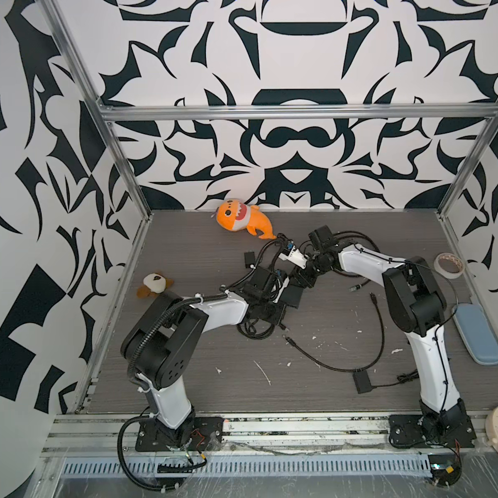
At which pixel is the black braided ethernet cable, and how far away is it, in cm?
(381, 338), 91.6 cm
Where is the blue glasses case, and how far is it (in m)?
(477, 334), 0.899 m
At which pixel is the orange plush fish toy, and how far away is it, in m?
(231, 215), 1.109 m
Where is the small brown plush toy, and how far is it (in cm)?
(154, 283), 99.8 cm
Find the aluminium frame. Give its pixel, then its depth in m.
(106, 114), 0.954 m
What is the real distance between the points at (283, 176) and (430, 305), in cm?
73.3
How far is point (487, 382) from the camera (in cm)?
84.6
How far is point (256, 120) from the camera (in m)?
0.997
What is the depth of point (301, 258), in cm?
93.5
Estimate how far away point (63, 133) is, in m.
0.826
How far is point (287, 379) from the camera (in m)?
0.846
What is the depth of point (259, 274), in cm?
77.7
